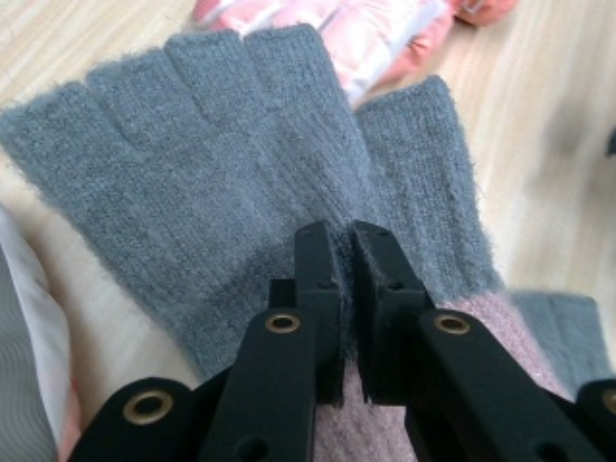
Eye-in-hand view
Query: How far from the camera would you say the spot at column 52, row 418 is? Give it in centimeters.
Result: 13.1 cm.
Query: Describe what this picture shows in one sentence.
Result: A black robotic gripper is positioned over a grey and pink fingerless knitted glove on a light wooden surface, with some pink fabric items nearby.
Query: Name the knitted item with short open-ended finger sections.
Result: A fingerless glove
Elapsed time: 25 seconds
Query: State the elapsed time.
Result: The elapsed time is 25 seconds.
